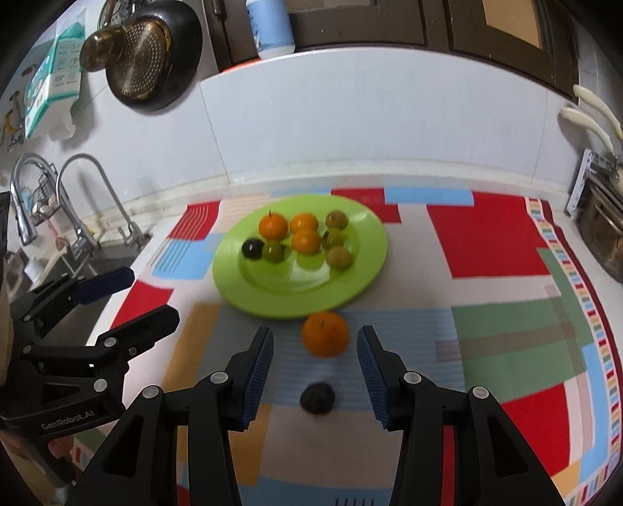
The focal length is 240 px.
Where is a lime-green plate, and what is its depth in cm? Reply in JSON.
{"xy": [295, 287], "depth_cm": 25.9}
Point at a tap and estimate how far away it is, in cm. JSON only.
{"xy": [135, 238], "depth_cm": 39.7}
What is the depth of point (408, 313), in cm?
22.1
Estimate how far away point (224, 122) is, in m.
0.319
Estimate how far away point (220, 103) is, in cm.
29.4
